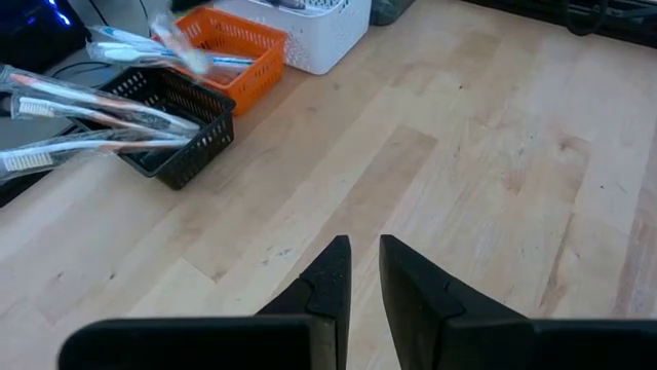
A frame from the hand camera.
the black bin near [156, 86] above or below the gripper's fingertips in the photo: above
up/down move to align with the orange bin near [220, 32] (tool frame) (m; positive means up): 0.101
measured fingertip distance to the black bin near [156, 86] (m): 0.400
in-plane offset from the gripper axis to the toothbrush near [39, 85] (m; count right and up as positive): (-0.310, 0.039)
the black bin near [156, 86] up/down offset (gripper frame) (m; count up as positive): 0.034
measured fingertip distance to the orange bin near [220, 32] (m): 0.443
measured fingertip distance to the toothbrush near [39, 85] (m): 0.403
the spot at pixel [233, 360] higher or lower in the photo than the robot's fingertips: lower
